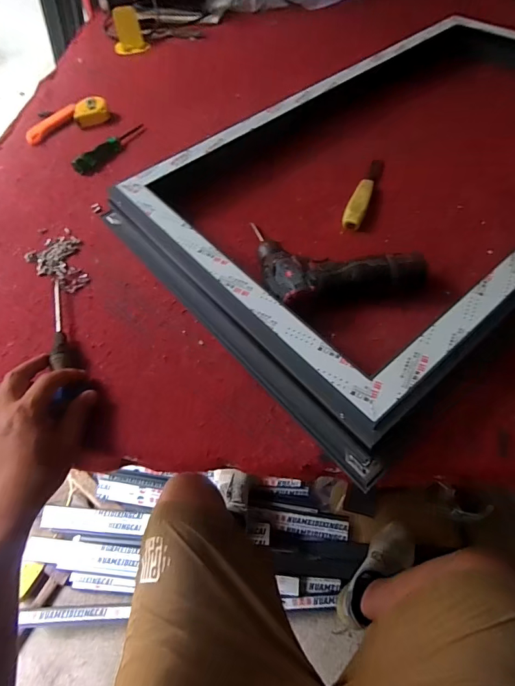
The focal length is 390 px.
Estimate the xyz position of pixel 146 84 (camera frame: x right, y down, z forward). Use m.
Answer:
(-0.268, -0.623, 0.929)

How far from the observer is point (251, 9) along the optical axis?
3.789 feet

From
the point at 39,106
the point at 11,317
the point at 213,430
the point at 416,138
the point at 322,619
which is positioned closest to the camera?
the point at 213,430

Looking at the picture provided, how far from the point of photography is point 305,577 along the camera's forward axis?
103.1 centimetres

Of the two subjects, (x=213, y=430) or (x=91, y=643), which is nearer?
(x=213, y=430)

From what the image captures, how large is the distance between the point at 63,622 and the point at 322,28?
5.837ft

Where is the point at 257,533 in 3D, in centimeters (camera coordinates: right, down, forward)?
(-0.1, 52.6, 106.5)

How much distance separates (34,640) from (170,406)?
1.02 metres

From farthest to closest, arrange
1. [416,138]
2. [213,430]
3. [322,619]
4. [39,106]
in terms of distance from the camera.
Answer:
1. [322,619]
2. [39,106]
3. [416,138]
4. [213,430]

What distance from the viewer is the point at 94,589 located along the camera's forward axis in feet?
3.50

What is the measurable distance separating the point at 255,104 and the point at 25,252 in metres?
0.57

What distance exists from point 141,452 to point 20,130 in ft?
2.64

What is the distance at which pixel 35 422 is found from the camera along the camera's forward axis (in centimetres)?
38.9

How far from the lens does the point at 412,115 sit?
743 mm

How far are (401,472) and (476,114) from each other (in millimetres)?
717

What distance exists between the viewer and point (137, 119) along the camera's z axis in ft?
2.74

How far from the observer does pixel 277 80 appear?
2.944 ft

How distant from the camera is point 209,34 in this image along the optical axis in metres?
1.08

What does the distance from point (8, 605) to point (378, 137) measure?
84.9 cm

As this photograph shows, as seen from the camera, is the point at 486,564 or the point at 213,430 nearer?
the point at 213,430

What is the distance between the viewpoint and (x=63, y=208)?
2.205 feet

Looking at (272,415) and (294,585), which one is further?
(294,585)

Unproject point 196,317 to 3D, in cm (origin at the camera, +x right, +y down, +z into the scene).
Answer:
(-8.3, -3.5, 52.8)
